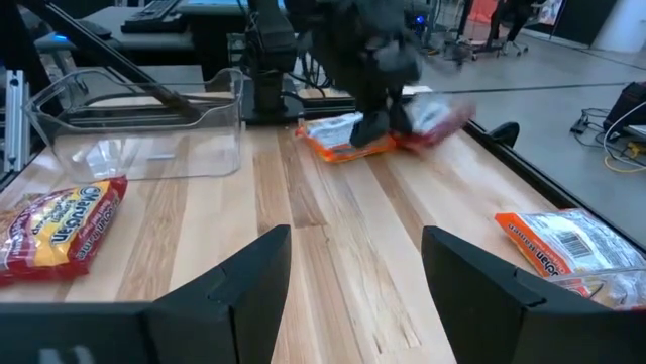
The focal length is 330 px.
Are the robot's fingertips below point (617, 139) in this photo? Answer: yes
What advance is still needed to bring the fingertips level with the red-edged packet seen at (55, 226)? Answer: ~0.189 m
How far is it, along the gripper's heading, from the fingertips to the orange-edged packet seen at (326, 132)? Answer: ~0.444 m
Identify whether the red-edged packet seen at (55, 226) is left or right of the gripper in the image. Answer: left
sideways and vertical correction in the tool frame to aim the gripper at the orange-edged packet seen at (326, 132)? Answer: 0.014 m left / 0.055 m down
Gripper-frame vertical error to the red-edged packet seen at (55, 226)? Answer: 0.096 m down
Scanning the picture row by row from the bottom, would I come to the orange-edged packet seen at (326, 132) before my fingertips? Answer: no
